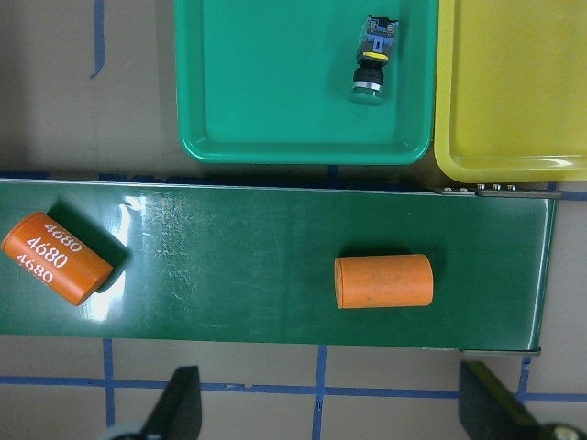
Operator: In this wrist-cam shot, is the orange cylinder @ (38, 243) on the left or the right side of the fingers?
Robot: left
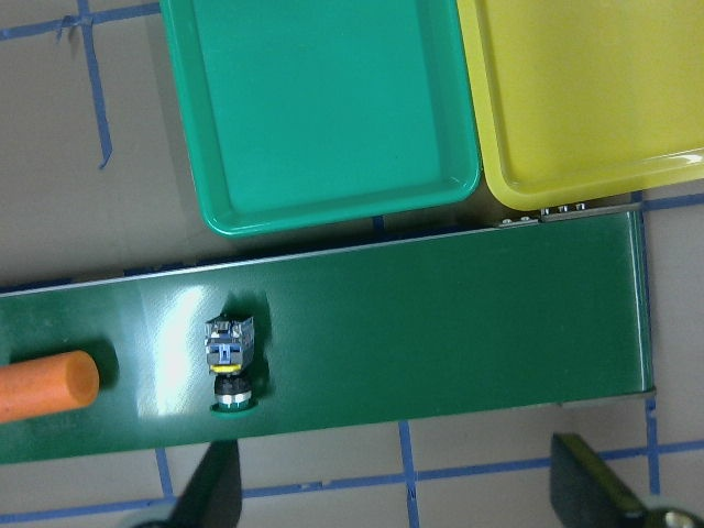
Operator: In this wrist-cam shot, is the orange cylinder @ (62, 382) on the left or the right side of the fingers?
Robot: left
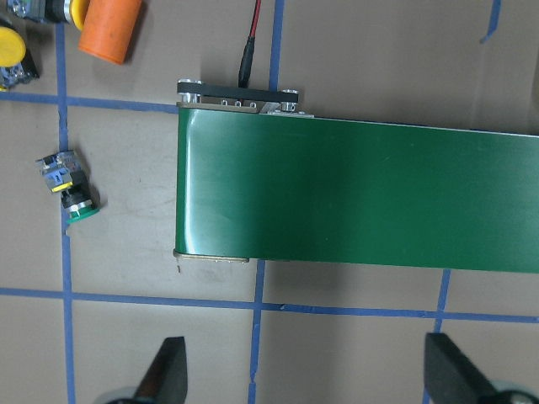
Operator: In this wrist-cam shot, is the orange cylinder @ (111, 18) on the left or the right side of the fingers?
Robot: left
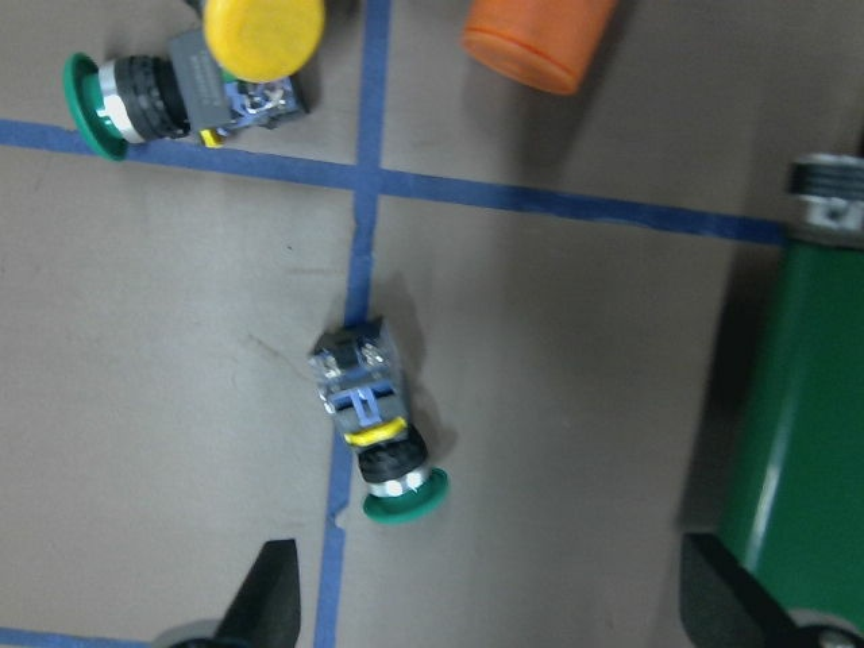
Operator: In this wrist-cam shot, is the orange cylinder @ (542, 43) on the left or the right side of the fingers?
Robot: right
